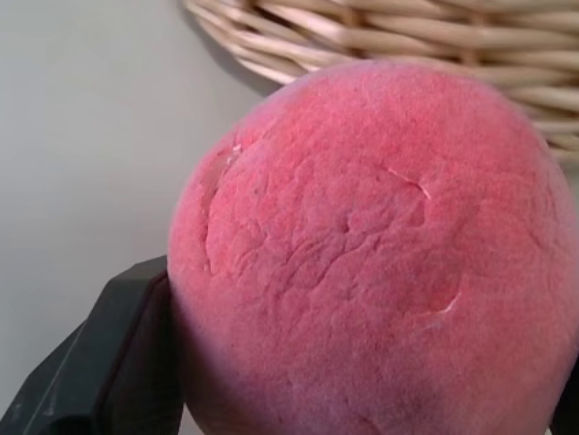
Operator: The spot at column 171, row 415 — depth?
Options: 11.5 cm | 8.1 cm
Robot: 8.1 cm
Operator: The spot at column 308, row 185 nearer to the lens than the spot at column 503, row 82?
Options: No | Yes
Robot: Yes
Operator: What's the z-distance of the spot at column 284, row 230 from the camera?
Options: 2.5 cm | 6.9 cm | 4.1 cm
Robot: 6.9 cm
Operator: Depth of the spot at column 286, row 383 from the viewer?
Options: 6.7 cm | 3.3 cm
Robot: 6.7 cm
